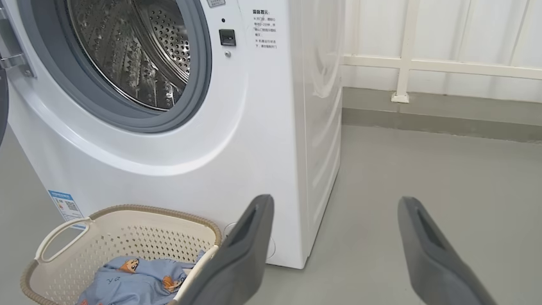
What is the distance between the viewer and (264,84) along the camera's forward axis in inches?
17.31

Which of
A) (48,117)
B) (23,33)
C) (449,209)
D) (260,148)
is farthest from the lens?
(449,209)

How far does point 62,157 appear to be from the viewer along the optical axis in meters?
0.669

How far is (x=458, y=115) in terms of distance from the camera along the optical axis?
106.4 cm

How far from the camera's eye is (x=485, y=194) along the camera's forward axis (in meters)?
0.767

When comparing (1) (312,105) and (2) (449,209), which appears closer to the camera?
(1) (312,105)

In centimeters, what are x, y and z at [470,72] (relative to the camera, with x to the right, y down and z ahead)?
(72.9, -29.4, 104.9)

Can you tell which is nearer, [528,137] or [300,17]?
[300,17]

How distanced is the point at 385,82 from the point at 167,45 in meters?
0.833

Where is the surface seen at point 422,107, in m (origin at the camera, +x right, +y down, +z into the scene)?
(0.582, -0.173, 1.139)

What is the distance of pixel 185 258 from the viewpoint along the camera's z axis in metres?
0.659

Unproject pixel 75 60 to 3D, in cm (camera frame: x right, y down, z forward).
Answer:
(-34.0, -16.2, 61.0)

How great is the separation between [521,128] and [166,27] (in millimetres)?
1165

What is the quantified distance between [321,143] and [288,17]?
0.291 metres

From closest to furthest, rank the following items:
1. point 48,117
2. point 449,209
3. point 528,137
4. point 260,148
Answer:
point 260,148, point 48,117, point 449,209, point 528,137

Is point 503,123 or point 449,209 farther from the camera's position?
point 503,123

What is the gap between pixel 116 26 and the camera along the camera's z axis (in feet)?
2.596

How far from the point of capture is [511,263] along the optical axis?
569 millimetres

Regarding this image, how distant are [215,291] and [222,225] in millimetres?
559

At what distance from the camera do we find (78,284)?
2.056 ft

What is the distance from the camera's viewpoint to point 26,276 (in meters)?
0.537

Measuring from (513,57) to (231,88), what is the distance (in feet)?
3.565

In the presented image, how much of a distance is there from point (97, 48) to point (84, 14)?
0.251ft
